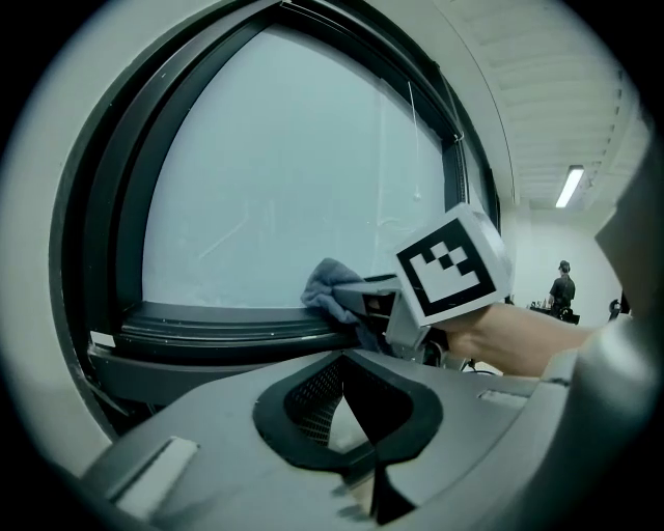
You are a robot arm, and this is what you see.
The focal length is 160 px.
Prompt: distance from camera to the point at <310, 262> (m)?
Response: approximately 0.262 m

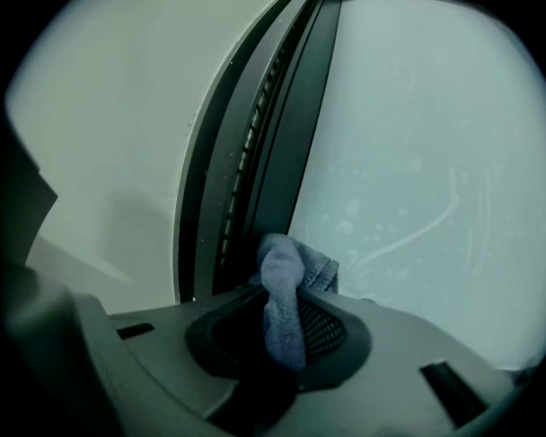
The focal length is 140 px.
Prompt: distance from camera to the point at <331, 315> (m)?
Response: approximately 0.061 m

